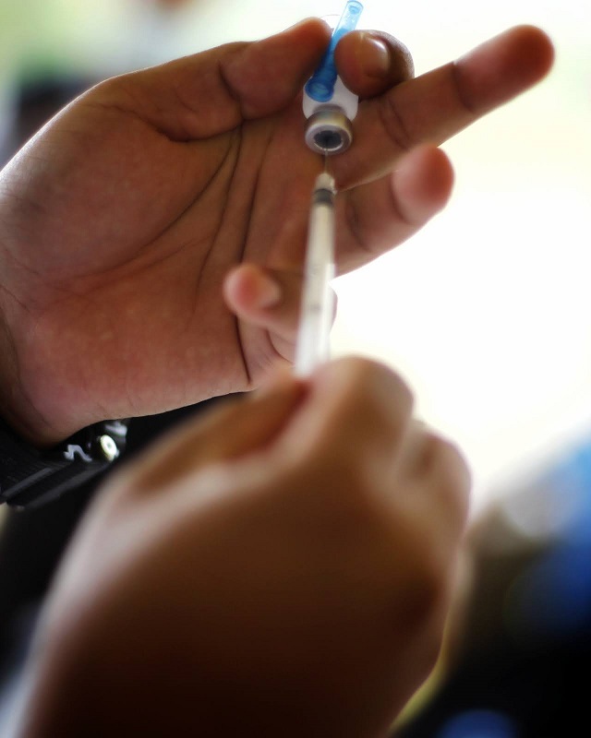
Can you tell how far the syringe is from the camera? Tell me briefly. The depth is 26.8 centimetres.
